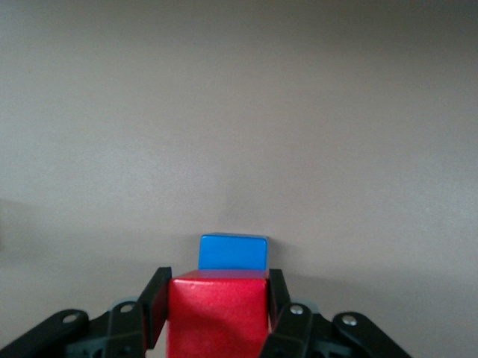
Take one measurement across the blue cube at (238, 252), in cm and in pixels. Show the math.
Actual span ≈ 4.9 cm
Opposite edges: (199, 251), (267, 253)
Apparent span = sqrt((267 - 199)^2 + (253 - 251)^2) = 68 px
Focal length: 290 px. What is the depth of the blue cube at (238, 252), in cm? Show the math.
Depth = focal length * actual span / apparent span = 290 * 4.9 / 68 = 20.9 cm
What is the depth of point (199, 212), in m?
0.27
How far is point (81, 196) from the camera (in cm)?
27.9
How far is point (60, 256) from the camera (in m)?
0.27
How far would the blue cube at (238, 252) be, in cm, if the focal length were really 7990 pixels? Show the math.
Depth = focal length * actual span / apparent span = 7990 * 4.9 / 68 = 575.8 cm
